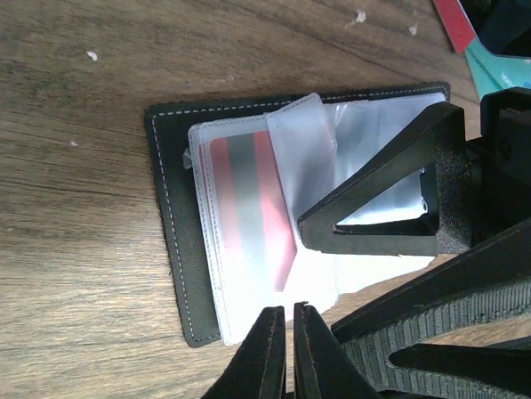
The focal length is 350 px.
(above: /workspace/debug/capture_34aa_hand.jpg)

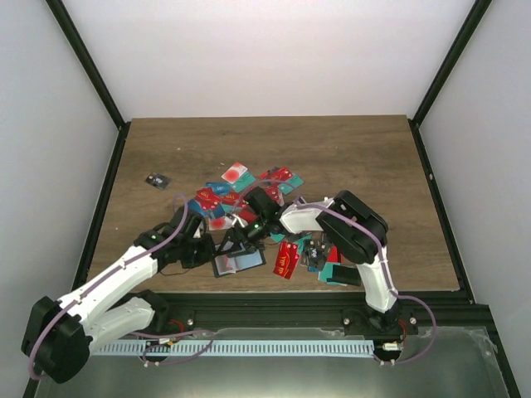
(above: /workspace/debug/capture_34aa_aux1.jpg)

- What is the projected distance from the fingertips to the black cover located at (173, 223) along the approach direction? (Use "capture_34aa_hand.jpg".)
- 48 mm forward.
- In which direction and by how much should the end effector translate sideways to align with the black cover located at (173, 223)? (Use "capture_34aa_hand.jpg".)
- Estimate: 46 mm to the left.
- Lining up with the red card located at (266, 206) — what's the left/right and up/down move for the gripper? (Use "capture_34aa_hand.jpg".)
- 10 mm to the left and 9 mm up to line up with the red card located at (266, 206).
